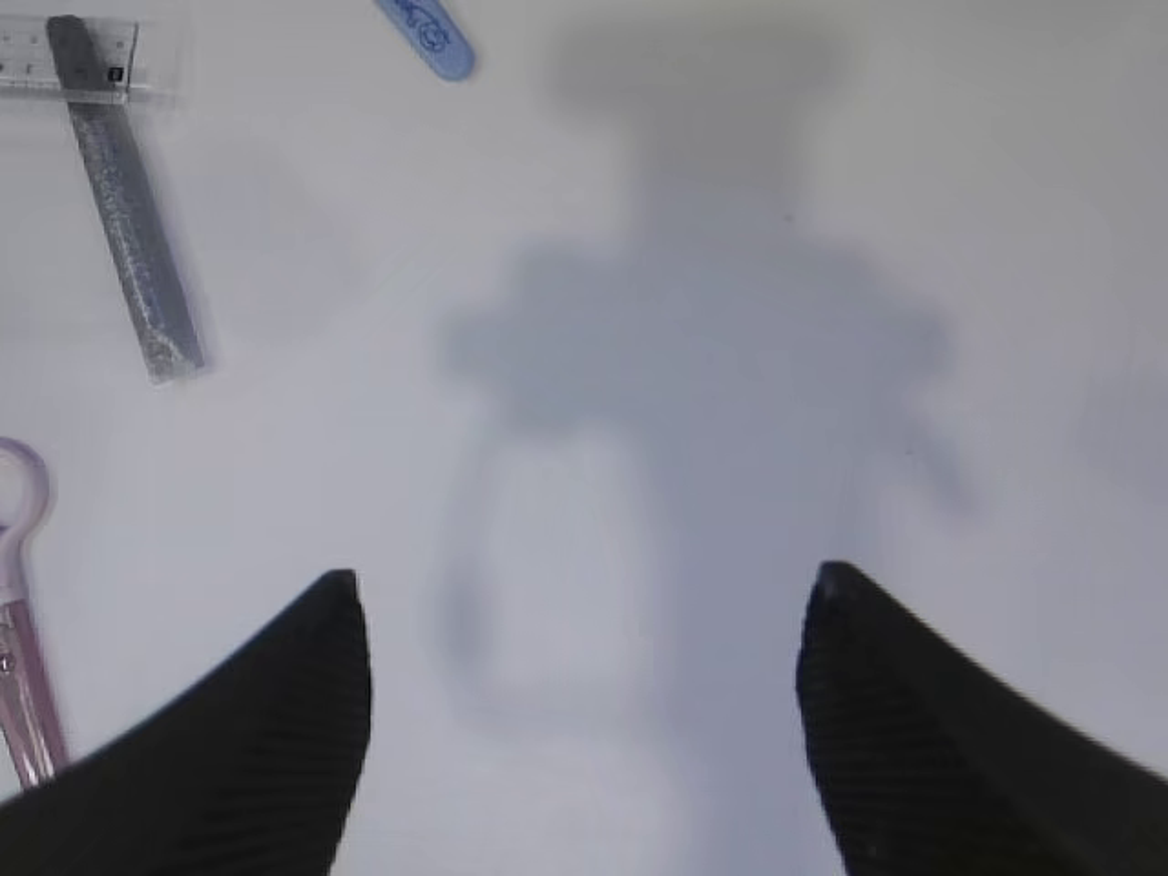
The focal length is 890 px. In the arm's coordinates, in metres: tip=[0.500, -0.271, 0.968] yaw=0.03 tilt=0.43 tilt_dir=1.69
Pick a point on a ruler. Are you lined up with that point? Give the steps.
Ruler: at (26, 53)
Spot straight below the gripper: (592, 483)
Gap right in the picture ≈ -0.194 m
Gap up in the picture ≈ 0.148 m
Picture right, in the arm's axes = (cos(yaw), sin(yaw)) = (cos(0.03), sin(0.03)) = (1.000, 0.030)
Picture up, in the arm's axes = (-sin(yaw), cos(yaw)) = (-0.030, 1.000)
Move = gap right × picture right + gap up × picture up = -0.194 × (1.000, 0.030) + 0.148 × (-0.030, 1.000) = (-0.198, 0.142) m
Target = tip + move = (0.500, -0.271) + (-0.198, 0.142) = (0.302, -0.129) m
Length of the move = √((-0.198)² + 0.142²) = 0.244 m
Lined up (within 0.02 m)? 0.244 ≥ 0.02, so no
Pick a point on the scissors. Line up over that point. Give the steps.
Scissors: at (30, 725)
Spot straight below the gripper: (592, 483)
Gap right in the picture ≈ -0.186 m
Gap up in the picture ≈ -0.079 m
Picture right, in the arm's axes = (cos(yaw), sin(yaw)) = (cos(0.03), sin(0.03)) = (1.000, 0.030)
Picture up, in the arm's axes = (-sin(yaw), cos(yaw)) = (-0.030, 1.000)
Move = gap right × picture right + gap up × picture up = -0.186 × (1.000, 0.030) + (-0.079) × (-0.030, 1.000) = (-0.184, -0.085) m
Target = tip + move = (0.500, -0.271) + (-0.184, -0.085) = (0.316, -0.356) m
Length of the move = √((-0.184)² + (-0.085)²) = 0.203 m
Lined up before moving (within 0.02 m)? 0.203 ≥ 0.02, so no
